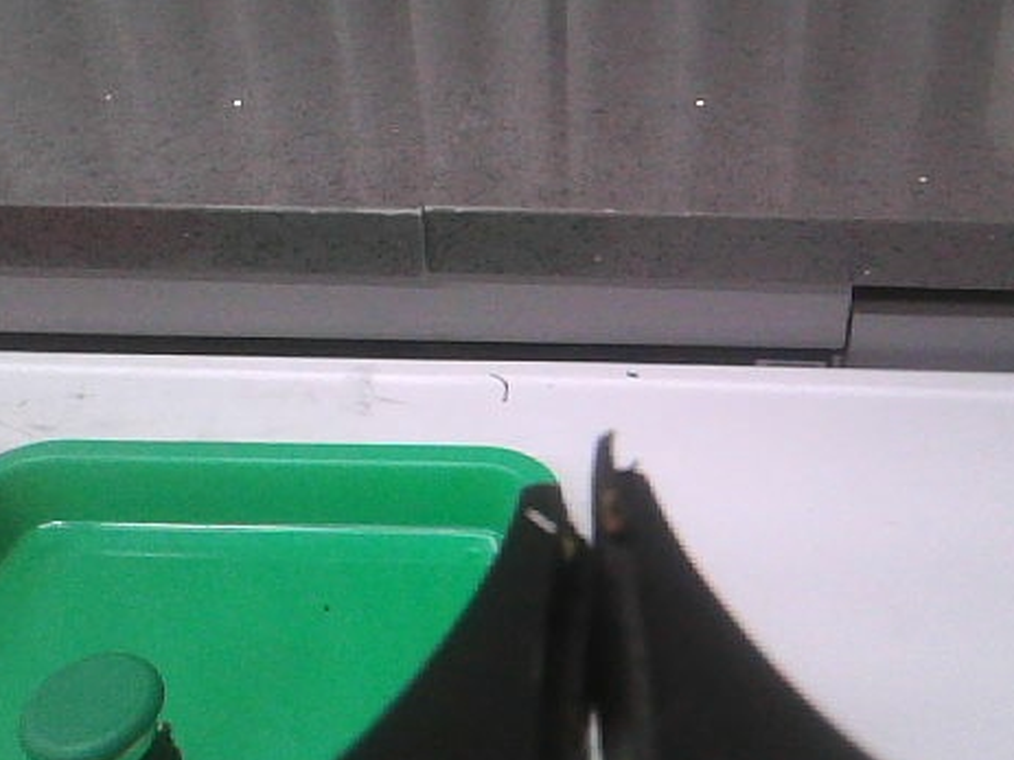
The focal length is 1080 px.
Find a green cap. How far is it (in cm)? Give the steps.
Pixel: (88, 719)
Edges: (42, 682), (147, 745)
Span in pixels = sqrt((147 - 42)^2 + (745 - 682)^2) = 122 px
Physical span: about 3.6 cm
Depth = focal length * physical span / span in pixels = 1080 * 3.6 / 122 = 31.9 cm
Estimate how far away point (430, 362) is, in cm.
59.7
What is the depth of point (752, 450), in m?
0.53
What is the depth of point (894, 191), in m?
0.57
